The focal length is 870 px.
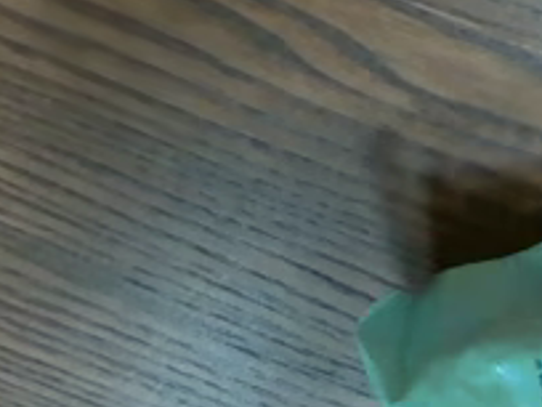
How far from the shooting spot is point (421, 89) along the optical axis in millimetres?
159

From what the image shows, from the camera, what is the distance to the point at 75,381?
0.661ft

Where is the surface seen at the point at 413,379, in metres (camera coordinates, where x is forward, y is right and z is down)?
(0.158, 0.026, 0.032)

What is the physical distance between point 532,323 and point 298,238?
0.049 metres

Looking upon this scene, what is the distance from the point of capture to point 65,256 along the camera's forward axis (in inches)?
7.49

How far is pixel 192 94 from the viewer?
0.170 meters

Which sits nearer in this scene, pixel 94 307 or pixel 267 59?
pixel 267 59

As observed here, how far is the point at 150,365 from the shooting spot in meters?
0.196

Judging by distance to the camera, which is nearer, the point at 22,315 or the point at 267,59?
the point at 267,59

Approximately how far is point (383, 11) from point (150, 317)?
8.3 cm

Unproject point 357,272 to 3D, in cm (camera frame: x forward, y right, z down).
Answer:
(17.7, 1.8, 1.4)

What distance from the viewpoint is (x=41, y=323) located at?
0.649ft

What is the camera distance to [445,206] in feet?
0.548

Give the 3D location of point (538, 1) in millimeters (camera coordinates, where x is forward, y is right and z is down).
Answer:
(149, 48, -36)

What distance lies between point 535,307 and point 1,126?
111mm

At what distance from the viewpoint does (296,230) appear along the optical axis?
6.93 inches

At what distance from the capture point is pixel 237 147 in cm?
17.2

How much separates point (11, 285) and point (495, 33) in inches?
4.56

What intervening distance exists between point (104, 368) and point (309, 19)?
9.1 cm

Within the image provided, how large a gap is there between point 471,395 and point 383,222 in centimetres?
3.7
